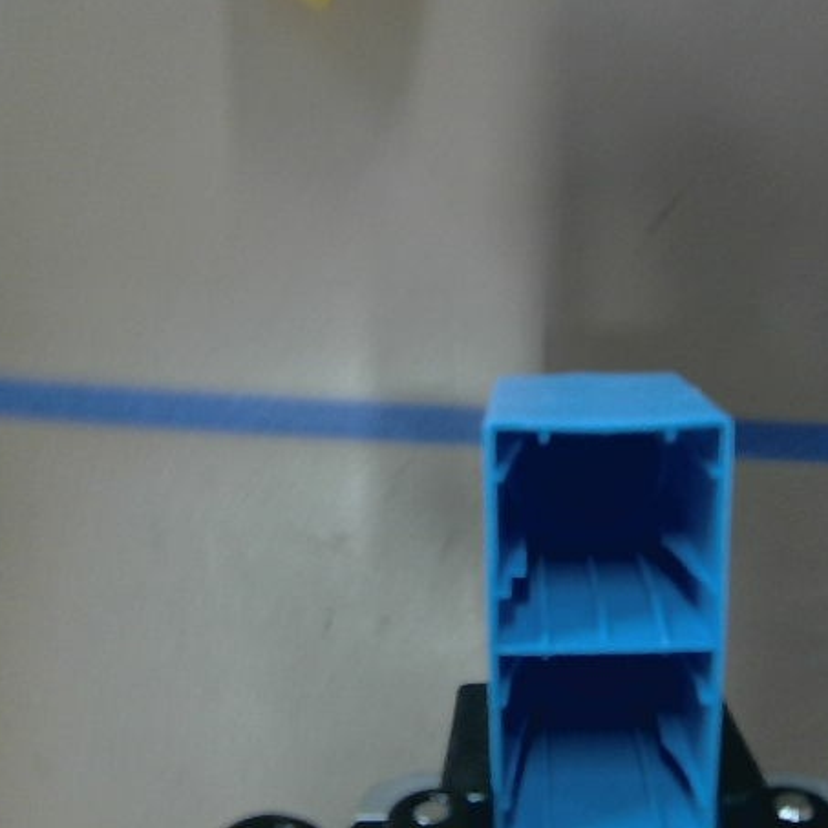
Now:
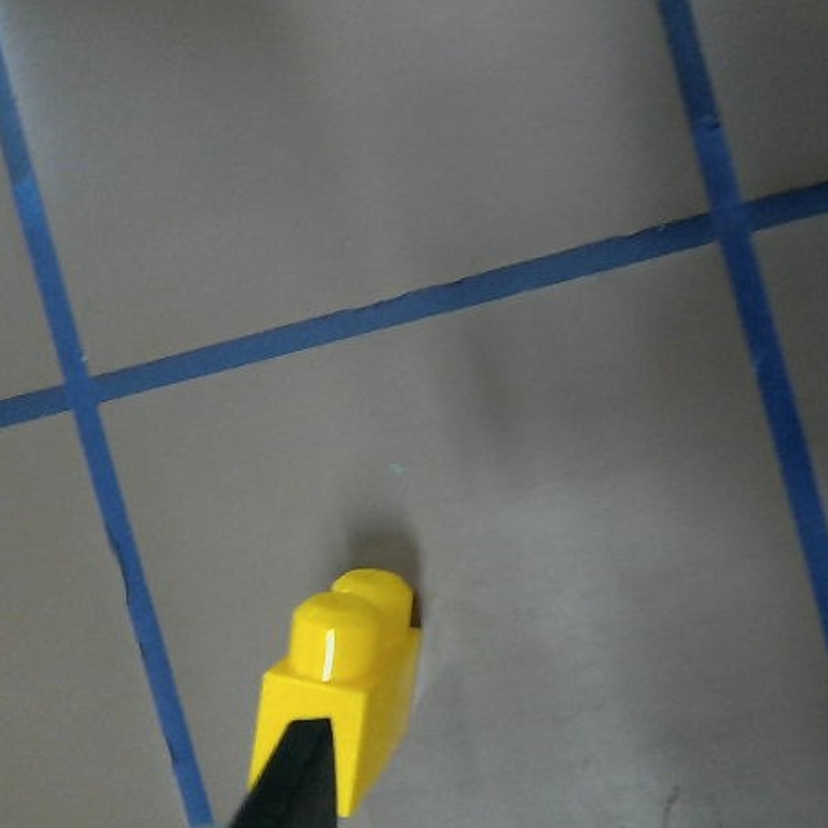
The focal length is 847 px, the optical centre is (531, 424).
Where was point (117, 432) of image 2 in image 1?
out of view
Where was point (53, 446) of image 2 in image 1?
out of view
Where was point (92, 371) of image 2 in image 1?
out of view
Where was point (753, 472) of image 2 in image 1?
out of view
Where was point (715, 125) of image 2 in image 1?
out of view
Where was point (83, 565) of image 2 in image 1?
out of view
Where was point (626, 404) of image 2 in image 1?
out of view
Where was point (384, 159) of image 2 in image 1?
out of view
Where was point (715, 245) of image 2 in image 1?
out of view
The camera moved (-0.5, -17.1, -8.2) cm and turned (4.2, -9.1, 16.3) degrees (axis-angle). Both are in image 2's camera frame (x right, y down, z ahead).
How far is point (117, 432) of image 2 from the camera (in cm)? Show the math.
In image 1: out of view, so can't triangulate
Depth ≈ 30.2 cm
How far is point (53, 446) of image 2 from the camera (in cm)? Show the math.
In image 1: out of view, so can't triangulate
Depth ≈ 30.8 cm
